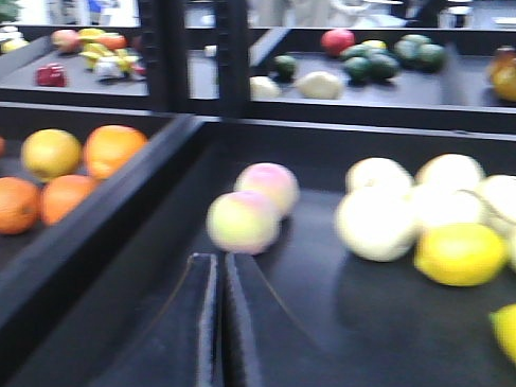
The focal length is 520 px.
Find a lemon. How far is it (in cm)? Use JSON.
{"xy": [463, 252], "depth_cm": 53.4}
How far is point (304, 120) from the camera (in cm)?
93.0
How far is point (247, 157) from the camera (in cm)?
87.4
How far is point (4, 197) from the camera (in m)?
0.661
